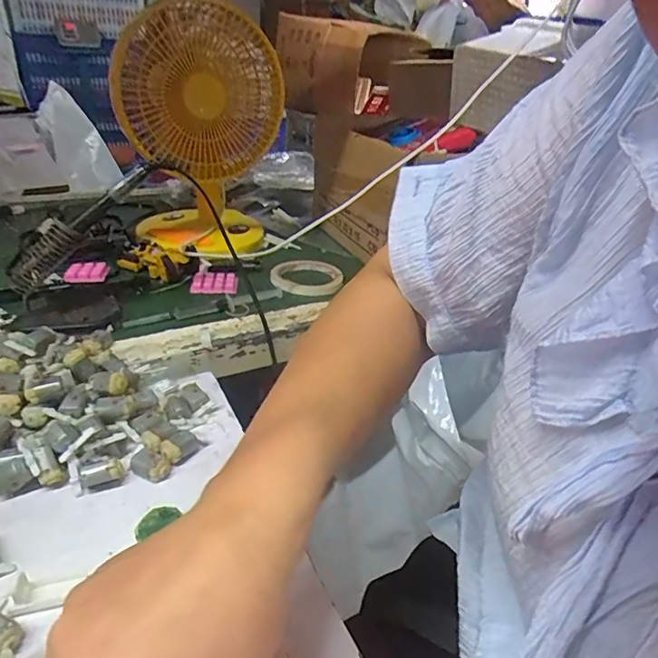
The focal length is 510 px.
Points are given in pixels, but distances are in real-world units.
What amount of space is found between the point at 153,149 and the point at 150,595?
601 millimetres

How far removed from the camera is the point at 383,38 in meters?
1.884

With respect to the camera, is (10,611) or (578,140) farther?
(10,611)

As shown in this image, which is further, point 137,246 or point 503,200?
point 137,246

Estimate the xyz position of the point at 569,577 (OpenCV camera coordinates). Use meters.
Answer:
(0.106, 0.109, 0.226)

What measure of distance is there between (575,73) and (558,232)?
85 millimetres

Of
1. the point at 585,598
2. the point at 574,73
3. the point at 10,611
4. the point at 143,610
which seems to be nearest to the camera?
the point at 143,610

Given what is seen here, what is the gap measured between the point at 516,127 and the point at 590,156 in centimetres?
7.3

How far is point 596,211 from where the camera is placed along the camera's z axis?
0.240 meters

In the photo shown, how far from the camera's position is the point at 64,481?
0.385m

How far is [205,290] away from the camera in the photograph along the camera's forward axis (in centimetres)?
66.8

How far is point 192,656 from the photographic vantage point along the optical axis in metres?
0.179

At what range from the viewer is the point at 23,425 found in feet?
1.358

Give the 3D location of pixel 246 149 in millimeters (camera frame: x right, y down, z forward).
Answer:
(-119, -258, 736)

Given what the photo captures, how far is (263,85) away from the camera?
2.316 feet

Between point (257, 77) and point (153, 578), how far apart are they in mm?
681

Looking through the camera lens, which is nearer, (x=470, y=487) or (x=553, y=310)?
(x=553, y=310)

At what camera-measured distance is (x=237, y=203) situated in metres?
0.929

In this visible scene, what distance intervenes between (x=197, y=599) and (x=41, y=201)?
0.931 m

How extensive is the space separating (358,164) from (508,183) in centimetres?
50.0

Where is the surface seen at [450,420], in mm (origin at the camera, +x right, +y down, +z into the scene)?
(171, 129, 718)

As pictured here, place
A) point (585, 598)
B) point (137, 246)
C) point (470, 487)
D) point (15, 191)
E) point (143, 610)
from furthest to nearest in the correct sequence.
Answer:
point (15, 191) > point (137, 246) > point (470, 487) > point (585, 598) > point (143, 610)

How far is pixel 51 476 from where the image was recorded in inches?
14.86
